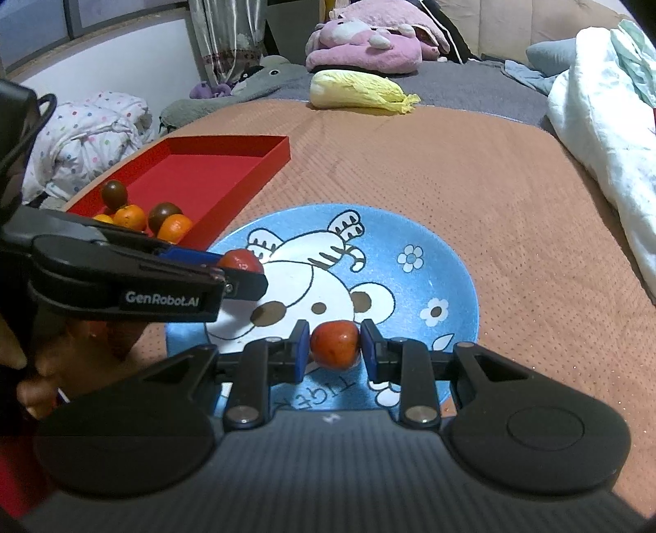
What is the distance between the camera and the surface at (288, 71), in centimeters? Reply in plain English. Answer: The estimated depth of the surface at (288, 71) from the camera is 127.7 cm.
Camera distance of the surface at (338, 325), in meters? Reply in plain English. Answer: The range from the camera to the surface at (338, 325) is 0.139 m.
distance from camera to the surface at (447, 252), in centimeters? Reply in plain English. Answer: The surface at (447, 252) is at a depth of 20.6 cm.
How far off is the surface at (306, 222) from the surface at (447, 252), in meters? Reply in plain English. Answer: The 3D distance between the surface at (447, 252) and the surface at (306, 222) comes to 0.121 m.
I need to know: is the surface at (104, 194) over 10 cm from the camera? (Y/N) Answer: Y
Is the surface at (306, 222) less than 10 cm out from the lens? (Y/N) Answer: N
